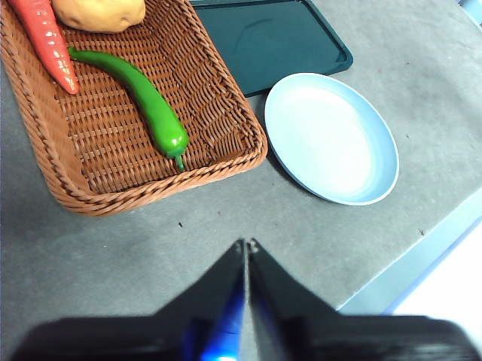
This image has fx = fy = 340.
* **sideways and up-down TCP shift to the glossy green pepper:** 0.101 meters left / 0.030 meters up
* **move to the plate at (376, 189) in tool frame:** 0.166 meters right / 0.091 meters down / 0.292 meters forward
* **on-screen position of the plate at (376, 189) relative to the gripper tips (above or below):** above
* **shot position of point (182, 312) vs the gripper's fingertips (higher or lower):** lower
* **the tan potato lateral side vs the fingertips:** left
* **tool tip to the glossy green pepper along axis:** 0.227 meters
